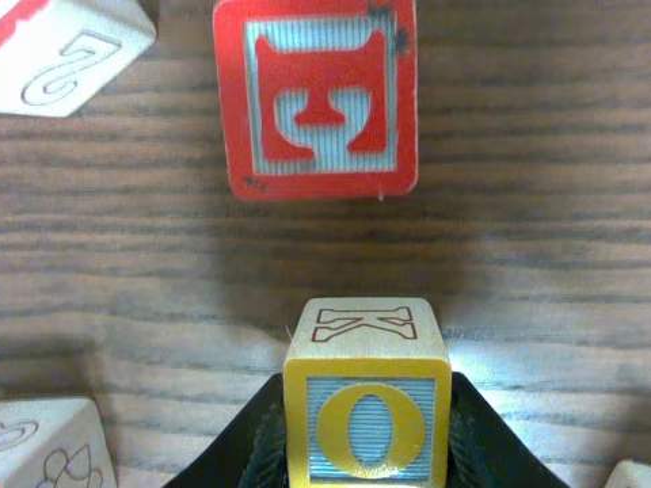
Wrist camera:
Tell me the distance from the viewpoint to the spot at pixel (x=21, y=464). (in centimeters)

It's roughly 9.6 centimetres from the lens.

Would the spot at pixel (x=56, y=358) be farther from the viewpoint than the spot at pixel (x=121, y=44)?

yes

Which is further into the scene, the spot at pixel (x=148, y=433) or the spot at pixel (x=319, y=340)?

The spot at pixel (x=148, y=433), it's more distant.

